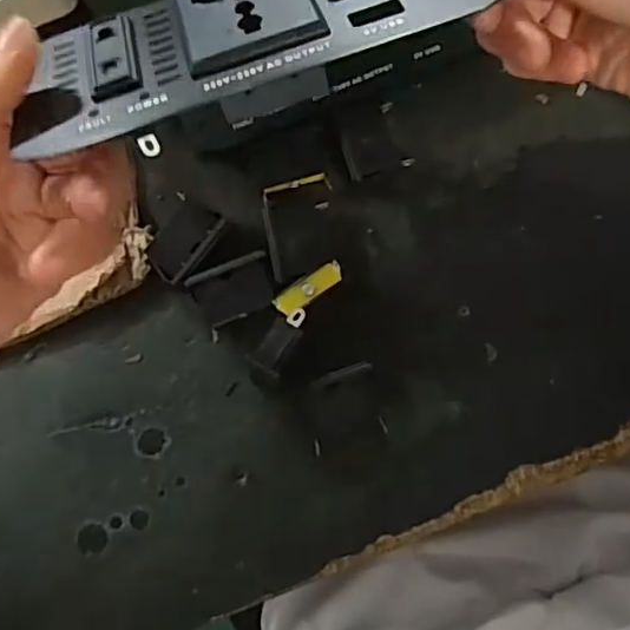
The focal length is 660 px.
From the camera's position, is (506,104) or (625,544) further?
(625,544)

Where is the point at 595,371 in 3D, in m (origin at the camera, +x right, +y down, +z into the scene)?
(0.117, 0.023, 0.268)

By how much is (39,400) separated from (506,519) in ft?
0.794

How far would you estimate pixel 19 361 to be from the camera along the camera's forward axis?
0.969 ft

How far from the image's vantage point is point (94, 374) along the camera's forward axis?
0.963 feet

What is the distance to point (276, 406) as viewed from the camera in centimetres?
28.1

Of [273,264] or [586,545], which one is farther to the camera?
[586,545]

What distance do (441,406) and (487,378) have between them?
0.023 m

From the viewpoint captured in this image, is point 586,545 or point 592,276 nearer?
point 592,276

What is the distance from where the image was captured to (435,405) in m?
0.273

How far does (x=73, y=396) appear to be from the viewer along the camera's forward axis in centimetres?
29.3

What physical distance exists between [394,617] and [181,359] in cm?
19.2

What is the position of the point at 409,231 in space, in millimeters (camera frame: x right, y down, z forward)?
(43, -37, 287)

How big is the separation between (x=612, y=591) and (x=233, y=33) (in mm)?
310

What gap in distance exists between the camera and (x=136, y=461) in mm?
285

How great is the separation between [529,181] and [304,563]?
0.187m

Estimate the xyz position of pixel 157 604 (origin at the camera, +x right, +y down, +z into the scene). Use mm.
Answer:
(-61, 115, 275)

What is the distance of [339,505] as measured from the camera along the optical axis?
27.1 centimetres

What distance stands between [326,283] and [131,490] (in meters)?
0.118

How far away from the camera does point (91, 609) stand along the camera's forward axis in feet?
0.906

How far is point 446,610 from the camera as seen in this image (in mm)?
349
